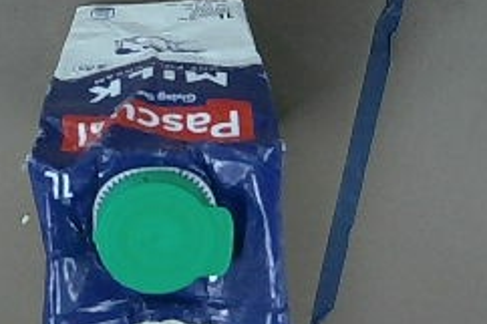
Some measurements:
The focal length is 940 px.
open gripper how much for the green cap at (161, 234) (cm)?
Maybe 3.5cm.
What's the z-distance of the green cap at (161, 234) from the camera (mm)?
Somewhere near 239mm.
